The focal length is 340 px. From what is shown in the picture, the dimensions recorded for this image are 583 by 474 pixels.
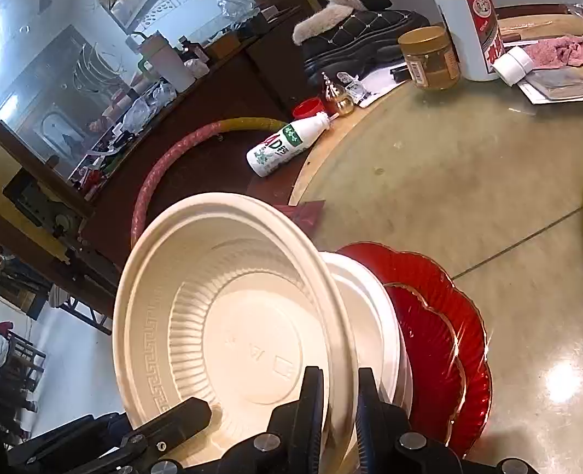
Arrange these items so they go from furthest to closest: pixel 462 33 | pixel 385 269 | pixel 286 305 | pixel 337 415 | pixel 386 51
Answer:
pixel 386 51 → pixel 462 33 → pixel 385 269 → pixel 286 305 → pixel 337 415

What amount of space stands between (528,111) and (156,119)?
1100mm

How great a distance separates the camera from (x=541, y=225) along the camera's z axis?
9.86 inches

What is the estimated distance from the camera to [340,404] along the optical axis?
9.4 cm

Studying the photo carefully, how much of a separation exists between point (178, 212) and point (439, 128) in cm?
37.5

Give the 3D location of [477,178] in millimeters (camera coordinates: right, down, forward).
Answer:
(198, -70, 323)

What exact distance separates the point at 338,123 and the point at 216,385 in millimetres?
476

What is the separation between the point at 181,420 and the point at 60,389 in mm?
2938

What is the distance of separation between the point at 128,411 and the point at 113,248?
3.373 feet

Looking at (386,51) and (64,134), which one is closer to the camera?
(386,51)

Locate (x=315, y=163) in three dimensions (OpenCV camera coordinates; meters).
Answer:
(0.035, -0.112, 0.503)

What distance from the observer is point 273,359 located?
161 mm

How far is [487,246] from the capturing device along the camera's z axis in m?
0.272

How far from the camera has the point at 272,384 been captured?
0.519 ft

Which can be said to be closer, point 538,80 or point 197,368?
point 197,368

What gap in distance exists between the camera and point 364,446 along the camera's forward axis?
73mm

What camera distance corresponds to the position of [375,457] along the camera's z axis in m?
0.067

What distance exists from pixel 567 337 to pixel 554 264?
6.9 cm

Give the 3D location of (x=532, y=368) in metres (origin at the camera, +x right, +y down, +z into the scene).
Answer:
(0.179, 0.093, 0.189)

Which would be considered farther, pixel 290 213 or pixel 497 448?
pixel 290 213

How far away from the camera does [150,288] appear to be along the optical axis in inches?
6.91

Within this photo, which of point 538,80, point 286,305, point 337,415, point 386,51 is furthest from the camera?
point 386,51

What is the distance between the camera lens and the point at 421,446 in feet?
0.217
